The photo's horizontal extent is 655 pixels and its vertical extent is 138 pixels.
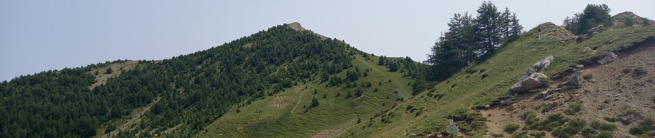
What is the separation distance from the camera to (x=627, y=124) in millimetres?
27875

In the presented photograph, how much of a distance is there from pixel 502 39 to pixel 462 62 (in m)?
9.57

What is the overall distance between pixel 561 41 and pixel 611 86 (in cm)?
2445

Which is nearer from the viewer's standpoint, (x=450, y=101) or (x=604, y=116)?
(x=604, y=116)

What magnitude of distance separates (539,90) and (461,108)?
7.66 meters

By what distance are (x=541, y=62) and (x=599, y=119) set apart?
16.7 m

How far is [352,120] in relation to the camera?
257 feet

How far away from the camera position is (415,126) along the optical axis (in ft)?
131

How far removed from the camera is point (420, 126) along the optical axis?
38.7m

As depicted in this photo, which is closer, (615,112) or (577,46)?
(615,112)

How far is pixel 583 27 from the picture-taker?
70.2 meters

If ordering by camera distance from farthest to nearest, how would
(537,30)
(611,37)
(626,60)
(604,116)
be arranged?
1. (537,30)
2. (611,37)
3. (626,60)
4. (604,116)

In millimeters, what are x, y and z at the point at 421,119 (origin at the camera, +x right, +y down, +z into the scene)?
(10479, 5672, 42531)

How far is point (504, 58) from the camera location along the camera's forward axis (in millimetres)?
60281

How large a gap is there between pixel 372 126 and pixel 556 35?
36248 millimetres

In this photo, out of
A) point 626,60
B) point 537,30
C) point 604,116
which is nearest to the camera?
point 604,116

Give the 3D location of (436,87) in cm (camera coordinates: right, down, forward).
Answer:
(1736, 293, 6066)

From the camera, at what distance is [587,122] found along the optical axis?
29.5m

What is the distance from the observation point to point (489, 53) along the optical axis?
232ft

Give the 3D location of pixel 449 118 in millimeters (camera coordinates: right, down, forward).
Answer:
(12350, 5027, 38750)

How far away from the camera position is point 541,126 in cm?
3092

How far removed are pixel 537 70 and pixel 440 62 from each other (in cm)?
3143
